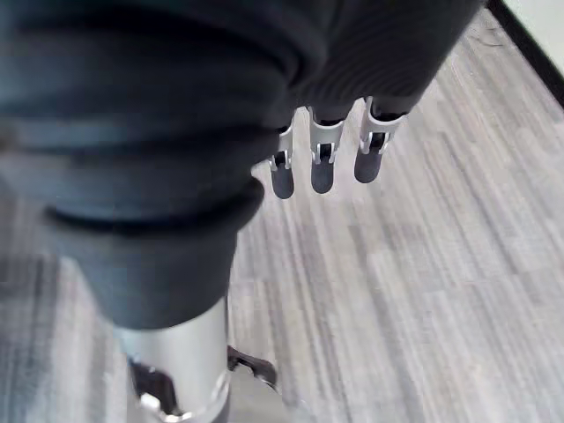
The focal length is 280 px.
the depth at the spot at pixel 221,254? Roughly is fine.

4 inches.

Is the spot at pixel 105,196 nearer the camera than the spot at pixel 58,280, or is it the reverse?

The spot at pixel 105,196.

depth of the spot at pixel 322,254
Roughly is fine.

23 inches.

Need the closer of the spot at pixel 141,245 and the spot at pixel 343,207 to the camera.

The spot at pixel 141,245.

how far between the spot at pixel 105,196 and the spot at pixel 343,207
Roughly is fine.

24 inches.

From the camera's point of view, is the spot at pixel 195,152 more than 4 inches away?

No.

